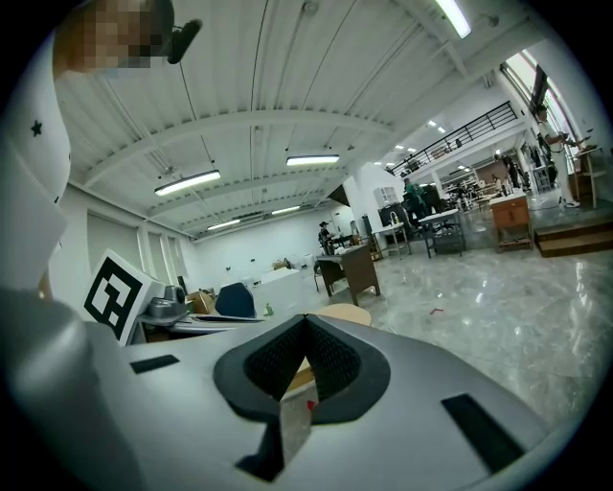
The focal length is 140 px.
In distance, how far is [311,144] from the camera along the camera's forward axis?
8.423 feet

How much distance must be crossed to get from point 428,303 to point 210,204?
497.5 centimetres

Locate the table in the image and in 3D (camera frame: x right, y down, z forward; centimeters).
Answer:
(342, 314), at (26.6, 49.8, 95.0)

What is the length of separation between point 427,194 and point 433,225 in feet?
2.309

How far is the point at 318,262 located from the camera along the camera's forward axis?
2416 mm

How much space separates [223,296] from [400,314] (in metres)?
1.946

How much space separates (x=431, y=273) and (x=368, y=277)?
1.074 metres

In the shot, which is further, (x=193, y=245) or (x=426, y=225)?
(x=193, y=245)

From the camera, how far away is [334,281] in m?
2.431

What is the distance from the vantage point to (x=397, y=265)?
105.62 inches

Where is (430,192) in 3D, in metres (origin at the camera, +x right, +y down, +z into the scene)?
(2.683, -1.111, 2.404)

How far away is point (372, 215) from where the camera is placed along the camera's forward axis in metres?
3.673

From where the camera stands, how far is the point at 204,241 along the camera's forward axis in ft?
14.963

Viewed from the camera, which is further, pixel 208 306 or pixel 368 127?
pixel 208 306

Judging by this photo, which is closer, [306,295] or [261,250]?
[306,295]

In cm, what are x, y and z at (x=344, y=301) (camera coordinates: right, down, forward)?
(60.0, 87.8, 207.4)

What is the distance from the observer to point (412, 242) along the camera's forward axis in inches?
117.25

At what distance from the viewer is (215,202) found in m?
3.601
